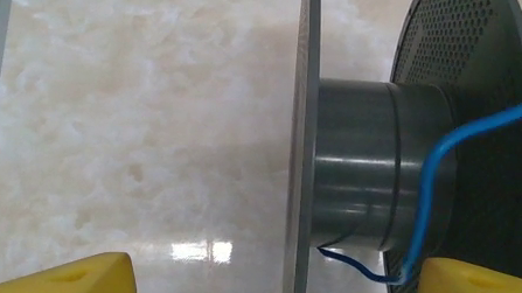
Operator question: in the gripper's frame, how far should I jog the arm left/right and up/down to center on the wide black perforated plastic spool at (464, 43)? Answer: Shift 0.067 metres right and 0.022 metres up.
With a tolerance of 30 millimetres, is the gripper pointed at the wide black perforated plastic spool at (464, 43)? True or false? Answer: False
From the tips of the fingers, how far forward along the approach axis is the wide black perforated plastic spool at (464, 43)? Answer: Looks like 0.089 metres.
